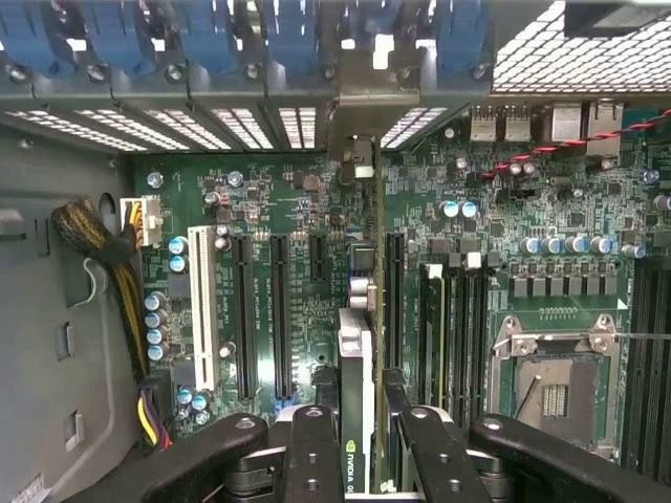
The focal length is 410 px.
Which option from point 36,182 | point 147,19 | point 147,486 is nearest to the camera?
point 147,486

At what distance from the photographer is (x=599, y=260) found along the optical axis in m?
0.232

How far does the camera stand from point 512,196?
211 mm

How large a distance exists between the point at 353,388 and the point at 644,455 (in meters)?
0.222

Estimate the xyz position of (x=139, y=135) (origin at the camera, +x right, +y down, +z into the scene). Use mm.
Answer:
(-78, -48, 164)

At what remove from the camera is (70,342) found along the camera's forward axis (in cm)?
16.9

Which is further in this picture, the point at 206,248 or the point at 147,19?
the point at 206,248

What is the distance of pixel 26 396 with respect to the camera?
0.144m

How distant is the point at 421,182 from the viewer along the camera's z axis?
0.732 ft

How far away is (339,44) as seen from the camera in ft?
0.353

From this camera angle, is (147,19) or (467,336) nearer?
(147,19)

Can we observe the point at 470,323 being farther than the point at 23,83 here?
Yes

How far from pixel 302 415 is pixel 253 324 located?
4.87 inches

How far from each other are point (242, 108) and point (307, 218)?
10.2 centimetres

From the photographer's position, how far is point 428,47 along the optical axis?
110 mm

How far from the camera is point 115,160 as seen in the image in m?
0.207

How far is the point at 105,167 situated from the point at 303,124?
0.362ft

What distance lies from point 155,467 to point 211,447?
0.46 inches

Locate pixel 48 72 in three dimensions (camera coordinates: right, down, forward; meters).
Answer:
(-0.071, -0.046, 0.102)

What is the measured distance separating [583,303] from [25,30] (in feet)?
0.875

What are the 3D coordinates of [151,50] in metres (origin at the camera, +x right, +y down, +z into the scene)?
(-0.046, -0.051, 0.102)

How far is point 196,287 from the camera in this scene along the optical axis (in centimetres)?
21.0

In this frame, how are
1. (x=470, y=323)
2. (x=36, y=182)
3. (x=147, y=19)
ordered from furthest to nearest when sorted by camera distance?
(x=470, y=323), (x=36, y=182), (x=147, y=19)
